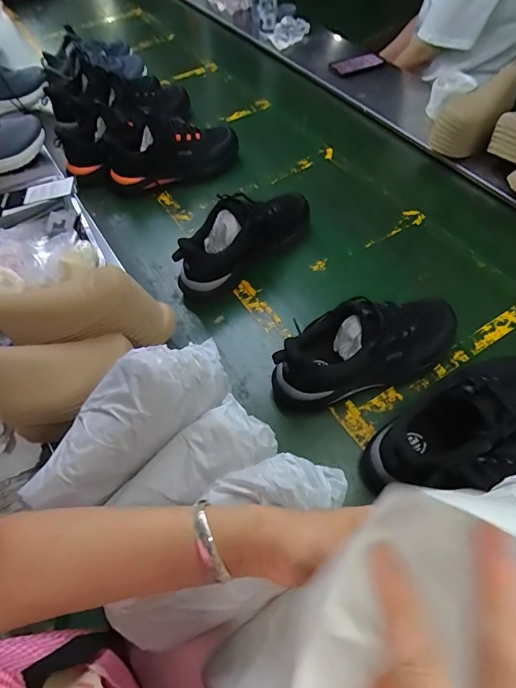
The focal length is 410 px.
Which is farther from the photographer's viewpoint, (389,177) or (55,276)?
(389,177)

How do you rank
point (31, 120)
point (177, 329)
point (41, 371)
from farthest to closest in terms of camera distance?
point (31, 120) → point (177, 329) → point (41, 371)

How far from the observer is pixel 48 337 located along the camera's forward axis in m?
0.601

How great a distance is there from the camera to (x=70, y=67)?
1.224 meters

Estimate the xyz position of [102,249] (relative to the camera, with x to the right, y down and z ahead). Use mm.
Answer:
(-385, -235, 1029)

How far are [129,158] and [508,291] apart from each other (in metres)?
0.847

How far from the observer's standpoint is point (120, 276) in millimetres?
568

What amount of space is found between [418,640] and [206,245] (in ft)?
2.323

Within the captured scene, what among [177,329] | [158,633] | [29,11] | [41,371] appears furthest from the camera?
[29,11]

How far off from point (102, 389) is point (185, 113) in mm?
905

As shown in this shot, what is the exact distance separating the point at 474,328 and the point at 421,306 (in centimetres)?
15.2

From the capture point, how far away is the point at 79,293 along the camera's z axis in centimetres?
57.0

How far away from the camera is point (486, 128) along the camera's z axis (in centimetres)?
90.5

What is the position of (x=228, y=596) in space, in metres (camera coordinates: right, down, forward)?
(-0.028, 0.246, 0.403)

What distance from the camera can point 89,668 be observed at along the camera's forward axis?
1.250ft

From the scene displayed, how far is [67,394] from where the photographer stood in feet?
1.892

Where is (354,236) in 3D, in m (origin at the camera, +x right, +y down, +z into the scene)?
(0.199, -0.222, 0.854)

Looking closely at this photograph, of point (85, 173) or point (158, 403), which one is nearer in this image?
point (158, 403)

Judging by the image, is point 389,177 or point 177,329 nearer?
point 177,329

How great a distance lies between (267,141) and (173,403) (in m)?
1.009

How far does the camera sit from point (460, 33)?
3.591ft

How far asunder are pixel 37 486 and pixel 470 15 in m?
1.408

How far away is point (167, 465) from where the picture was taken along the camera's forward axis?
0.501 m
